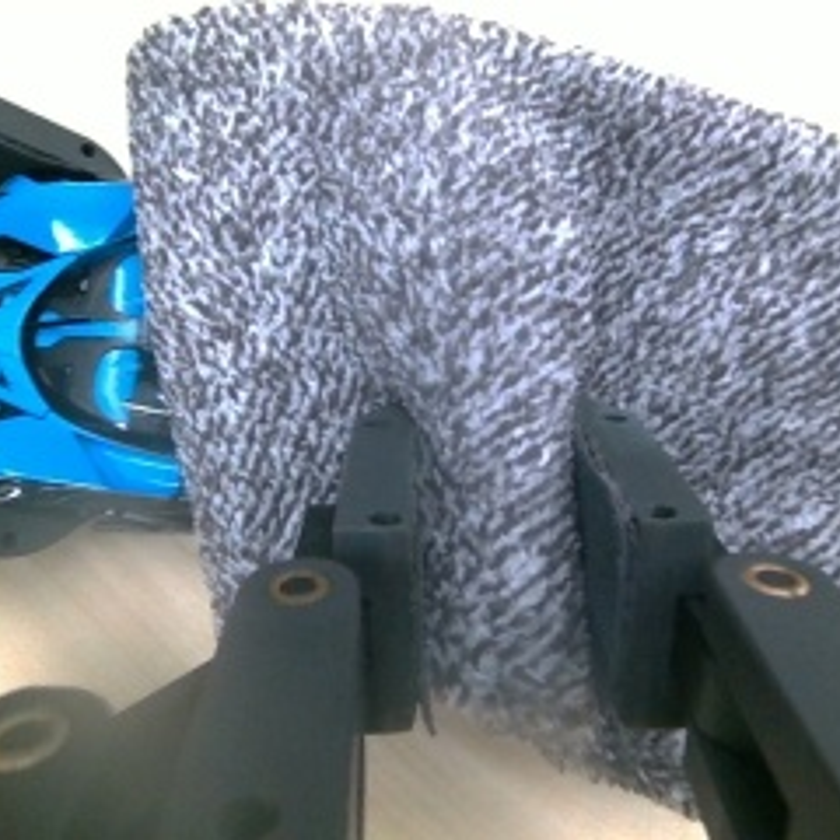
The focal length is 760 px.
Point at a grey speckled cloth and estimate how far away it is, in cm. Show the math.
Location: (477, 225)
Edges: (433, 684), (628, 67)
Size in the image = sqrt((628 - 433)**2 + (684 - 67)**2) = 647 px
Real size ~ 7.8 cm
Distance = focal length * real size / size in the image = 760 * 7.8 / 647 = 9.2 cm
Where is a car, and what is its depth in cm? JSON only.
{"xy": [22, 407], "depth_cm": 13.3}
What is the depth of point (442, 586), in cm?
8.7
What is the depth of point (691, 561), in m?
0.07
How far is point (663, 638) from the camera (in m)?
0.07
